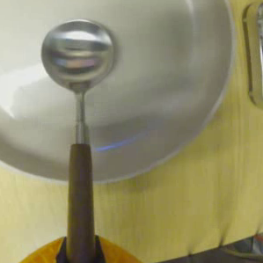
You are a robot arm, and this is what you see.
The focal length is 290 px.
Q: Between the spoon @ x=77, y=61 and the surface at x=144, y=223, what's the distance?
A: My estimate is 16.5 cm.
Q: How far from the surface at x=56, y=119 is the surface at x=68, y=260?
A: Around 12.0 cm.
Q: What's the spatial distance between the surface at x=176, y=97 and the surface at x=143, y=60?
A: I'd say 3.9 cm.
